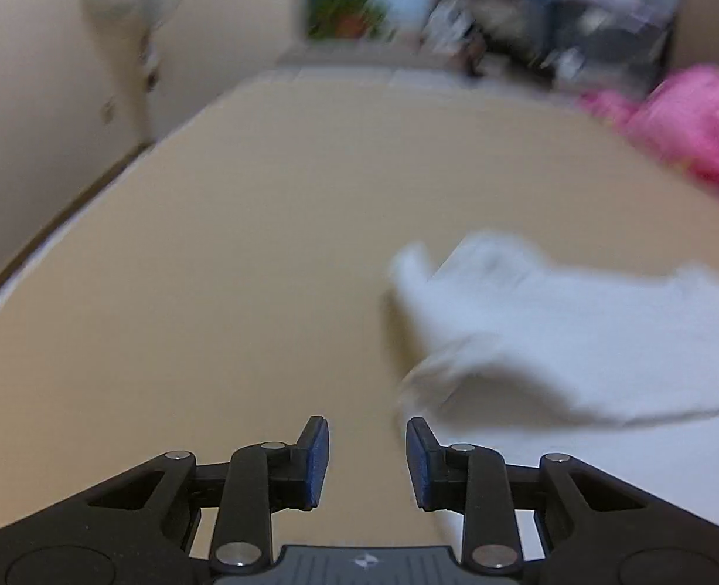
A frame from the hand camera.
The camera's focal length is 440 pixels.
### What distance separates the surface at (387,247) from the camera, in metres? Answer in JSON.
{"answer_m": 0.494}

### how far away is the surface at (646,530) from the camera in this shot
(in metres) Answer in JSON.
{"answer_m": 0.056}

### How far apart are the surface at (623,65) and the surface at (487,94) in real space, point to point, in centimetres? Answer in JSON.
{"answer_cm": 111.5}

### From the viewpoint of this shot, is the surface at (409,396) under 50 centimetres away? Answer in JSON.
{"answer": true}

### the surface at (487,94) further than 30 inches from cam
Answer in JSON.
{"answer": true}

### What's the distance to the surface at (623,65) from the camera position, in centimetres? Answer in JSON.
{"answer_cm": 171.0}

